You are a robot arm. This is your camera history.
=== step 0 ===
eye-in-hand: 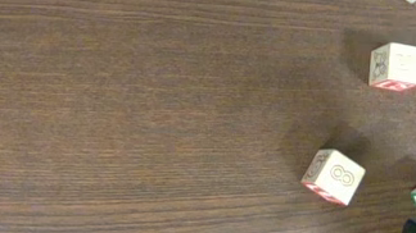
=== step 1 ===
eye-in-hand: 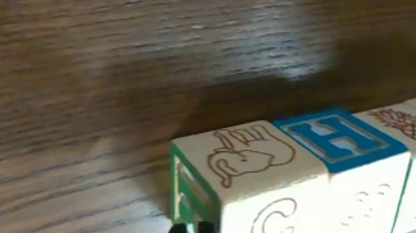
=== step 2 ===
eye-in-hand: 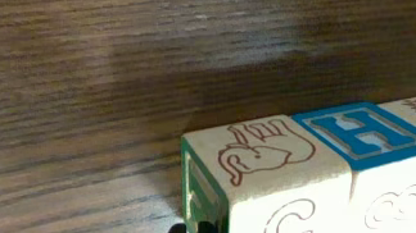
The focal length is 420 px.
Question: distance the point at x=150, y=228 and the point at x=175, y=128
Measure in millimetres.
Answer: Best guess: 31 mm.

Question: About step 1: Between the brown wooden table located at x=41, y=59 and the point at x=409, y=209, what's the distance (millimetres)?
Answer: Straight line: 111 mm.

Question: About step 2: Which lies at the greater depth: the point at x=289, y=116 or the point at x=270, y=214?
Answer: Looks like the point at x=289, y=116.

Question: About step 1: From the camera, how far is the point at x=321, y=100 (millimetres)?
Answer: Around 136 mm.

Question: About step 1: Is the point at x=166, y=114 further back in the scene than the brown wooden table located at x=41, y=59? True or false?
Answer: True.

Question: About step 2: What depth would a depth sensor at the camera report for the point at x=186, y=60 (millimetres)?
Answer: The point at x=186, y=60 sits about 101 mm away.

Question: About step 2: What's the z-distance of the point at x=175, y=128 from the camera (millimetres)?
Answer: Somewhere near 108 mm.

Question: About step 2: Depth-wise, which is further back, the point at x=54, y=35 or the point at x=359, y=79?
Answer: Farther: the point at x=359, y=79

